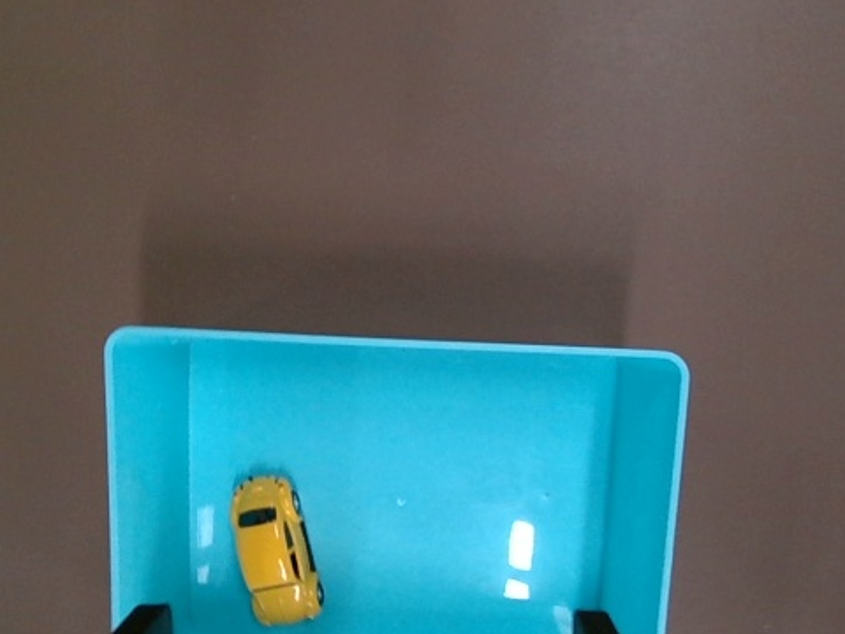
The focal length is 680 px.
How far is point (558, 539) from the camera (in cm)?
48.3
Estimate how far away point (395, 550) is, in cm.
48.6
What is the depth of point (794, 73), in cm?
44.0
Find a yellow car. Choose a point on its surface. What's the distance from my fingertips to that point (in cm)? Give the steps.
Where the fingertips would meet: at (378, 624), depth ≈ 16.4 cm
Yellow car: at (271, 539), depth ≈ 45.1 cm
Forward = object depth - fingertip depth = 45.1 - 16.4 = 28.7 cm
Right of the fingertips ≈ -8.9 cm
Down from the fingertips ≈ 4.9 cm
Distance = sqrt(forward^2 + right^2 + down^2) = sqrt(28.7^2 + (-8.9)^2 + 4.9^2) = 30.4 cm
